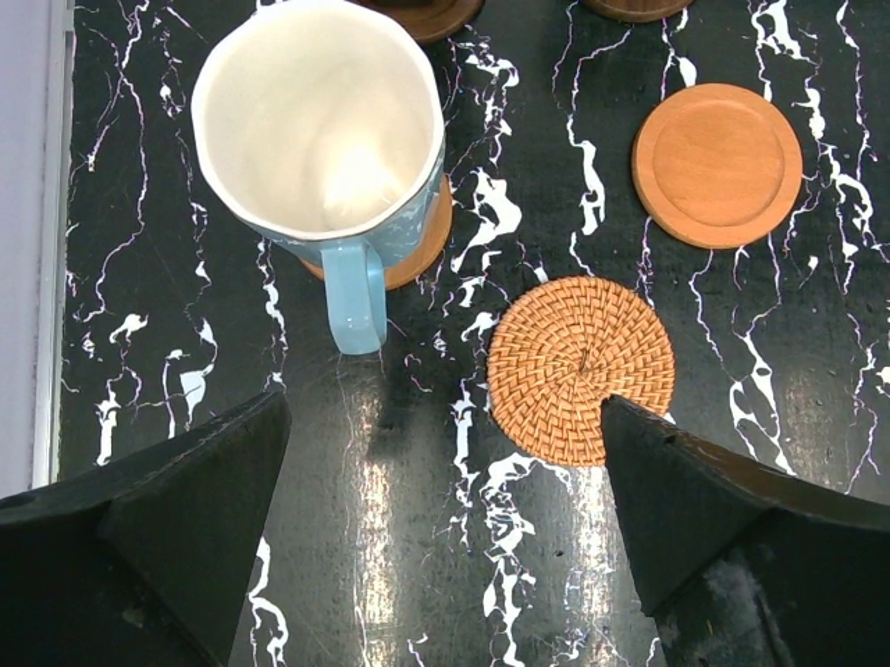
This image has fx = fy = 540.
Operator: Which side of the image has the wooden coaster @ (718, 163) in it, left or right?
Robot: right
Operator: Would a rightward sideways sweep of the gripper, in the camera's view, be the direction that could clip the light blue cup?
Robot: no
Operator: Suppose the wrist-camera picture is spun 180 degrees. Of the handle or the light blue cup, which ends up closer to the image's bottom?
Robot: the light blue cup
